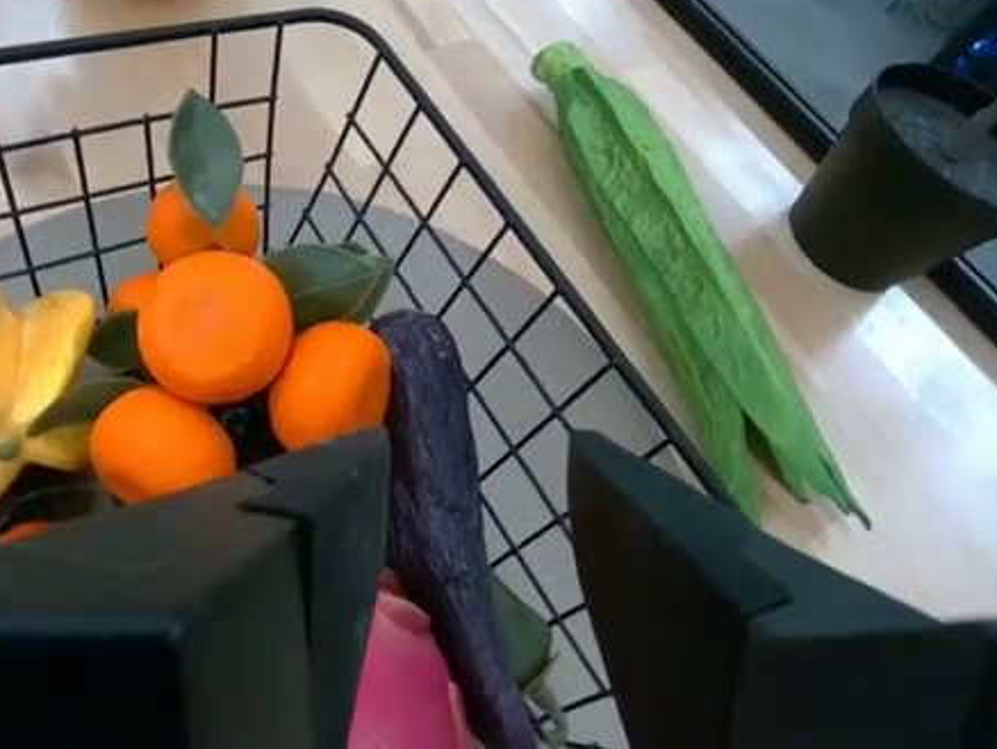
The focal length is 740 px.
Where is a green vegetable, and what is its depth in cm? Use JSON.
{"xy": [702, 313], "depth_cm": 36.3}
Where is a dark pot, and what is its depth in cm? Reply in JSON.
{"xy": [884, 217], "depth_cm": 42.8}
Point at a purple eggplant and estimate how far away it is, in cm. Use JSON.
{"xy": [435, 536], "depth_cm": 22.6}
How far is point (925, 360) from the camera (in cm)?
45.9
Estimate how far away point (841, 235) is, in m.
0.456
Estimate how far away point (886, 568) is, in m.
0.366
